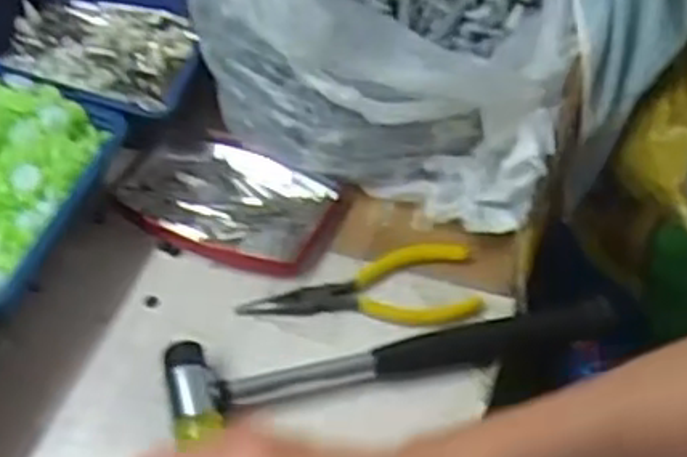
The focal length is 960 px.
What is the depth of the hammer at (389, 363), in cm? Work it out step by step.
Edge pixels: (169, 411), (608, 300)
Real span across the view ≈ 23.1 cm
Apparent span = √((608 − 169)² + (411 − 300)²) = 453 px
Depth = focal length × real span / apparent span = 960 × 23.1 / 453 = 49.0 cm
